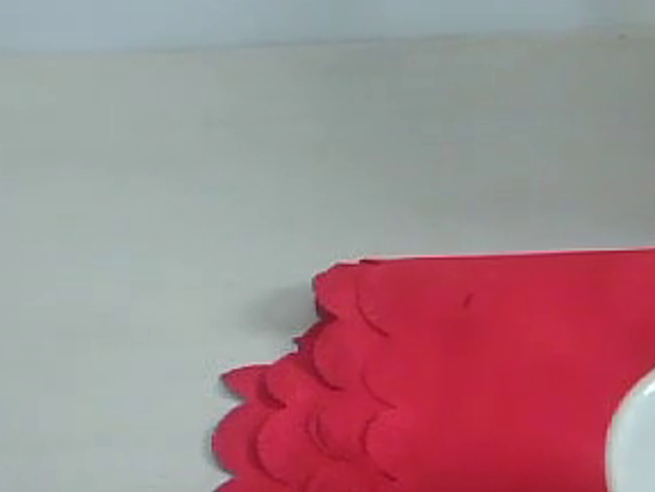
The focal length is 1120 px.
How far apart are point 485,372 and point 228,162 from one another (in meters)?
0.20

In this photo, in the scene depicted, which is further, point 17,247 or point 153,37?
point 153,37

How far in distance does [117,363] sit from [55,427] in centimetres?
3.9

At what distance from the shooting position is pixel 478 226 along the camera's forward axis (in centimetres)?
49.8

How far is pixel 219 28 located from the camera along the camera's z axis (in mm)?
665

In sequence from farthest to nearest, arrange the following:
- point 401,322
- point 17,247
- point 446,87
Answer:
point 446,87 > point 17,247 > point 401,322

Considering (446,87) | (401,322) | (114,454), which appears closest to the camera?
(114,454)

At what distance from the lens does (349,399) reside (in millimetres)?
398

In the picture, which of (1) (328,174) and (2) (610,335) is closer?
(2) (610,335)

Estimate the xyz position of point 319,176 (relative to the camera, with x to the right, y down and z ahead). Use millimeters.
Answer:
(-4, -33, 540)

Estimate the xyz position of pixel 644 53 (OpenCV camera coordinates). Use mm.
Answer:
(182, -109, 647)

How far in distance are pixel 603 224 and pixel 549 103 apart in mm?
123

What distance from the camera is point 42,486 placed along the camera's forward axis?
1.212 ft

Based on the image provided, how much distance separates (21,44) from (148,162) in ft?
0.52

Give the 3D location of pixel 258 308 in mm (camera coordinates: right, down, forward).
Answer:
(-28, 25, 450)

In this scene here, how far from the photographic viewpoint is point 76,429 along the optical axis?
39.2 centimetres

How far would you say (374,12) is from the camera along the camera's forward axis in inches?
26.20

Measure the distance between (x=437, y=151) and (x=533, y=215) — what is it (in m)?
0.07

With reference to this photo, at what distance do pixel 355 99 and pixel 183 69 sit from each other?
10.7 cm

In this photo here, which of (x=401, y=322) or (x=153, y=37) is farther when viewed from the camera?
(x=153, y=37)

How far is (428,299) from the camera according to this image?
0.44 m

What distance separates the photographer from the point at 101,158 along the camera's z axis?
562mm

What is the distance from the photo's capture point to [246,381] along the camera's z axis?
410mm
